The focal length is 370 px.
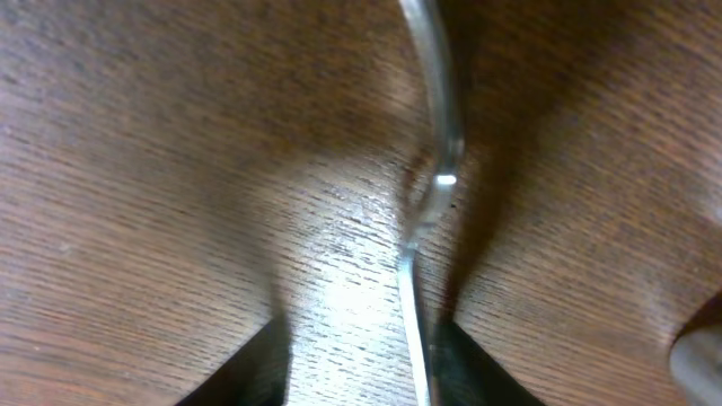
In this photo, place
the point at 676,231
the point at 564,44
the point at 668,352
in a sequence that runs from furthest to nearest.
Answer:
the point at 668,352 → the point at 676,231 → the point at 564,44

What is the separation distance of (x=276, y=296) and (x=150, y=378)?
5.7 cm

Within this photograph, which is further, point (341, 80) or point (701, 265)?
point (701, 265)

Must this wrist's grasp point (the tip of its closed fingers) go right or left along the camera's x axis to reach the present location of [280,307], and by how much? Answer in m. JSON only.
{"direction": "left", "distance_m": 0.019}

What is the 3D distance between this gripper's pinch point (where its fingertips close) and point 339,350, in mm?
10

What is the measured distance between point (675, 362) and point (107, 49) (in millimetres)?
152

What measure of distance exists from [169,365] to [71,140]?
0.071 meters

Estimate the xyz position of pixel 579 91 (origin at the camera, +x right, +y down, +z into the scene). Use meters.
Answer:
(0.038, -0.019, 0.062)

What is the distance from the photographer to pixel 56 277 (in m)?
0.087

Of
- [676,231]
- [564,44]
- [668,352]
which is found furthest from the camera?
[668,352]

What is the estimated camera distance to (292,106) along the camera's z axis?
0.209ft

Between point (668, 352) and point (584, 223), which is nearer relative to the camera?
point (584, 223)

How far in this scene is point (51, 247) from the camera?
0.082 m

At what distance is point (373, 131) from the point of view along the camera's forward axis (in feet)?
0.217

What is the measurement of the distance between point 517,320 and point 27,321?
129 mm

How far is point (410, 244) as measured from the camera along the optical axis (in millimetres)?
80

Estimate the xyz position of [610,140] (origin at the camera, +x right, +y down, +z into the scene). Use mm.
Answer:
(46, -11, 66)

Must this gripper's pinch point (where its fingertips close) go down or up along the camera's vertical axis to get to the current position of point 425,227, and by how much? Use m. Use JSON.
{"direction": "up", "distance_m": 0.029}

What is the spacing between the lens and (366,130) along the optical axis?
66mm

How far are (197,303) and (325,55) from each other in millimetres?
69

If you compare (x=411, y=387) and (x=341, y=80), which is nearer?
(x=341, y=80)

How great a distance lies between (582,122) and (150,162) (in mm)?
80

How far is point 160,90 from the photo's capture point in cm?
6.2

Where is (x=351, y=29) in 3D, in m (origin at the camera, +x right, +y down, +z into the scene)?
(-0.001, -0.027, 0.057)

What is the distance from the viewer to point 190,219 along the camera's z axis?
77 millimetres

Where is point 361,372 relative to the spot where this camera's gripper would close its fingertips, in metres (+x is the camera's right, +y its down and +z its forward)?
(0.001, 0.016, 0.013)

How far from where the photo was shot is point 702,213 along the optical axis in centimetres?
7.5
